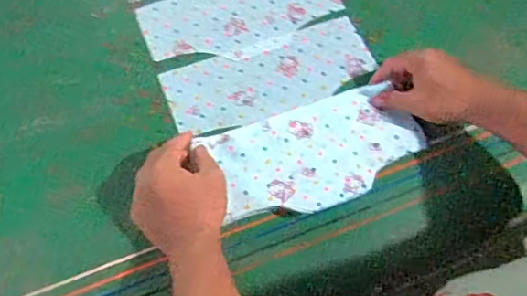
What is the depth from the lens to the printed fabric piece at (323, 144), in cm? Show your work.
Edges: (226, 187), (421, 126)
True span parallel to the image plane ≈ 25.4 cm
Span in the image = √((421 − 226)² + (187 − 126)²) = 204 px
Focal length ≈ 540 px
Distance from the camera = focal length × true span / span in the image = 540 × 25.4 / 204 = 67.2 cm
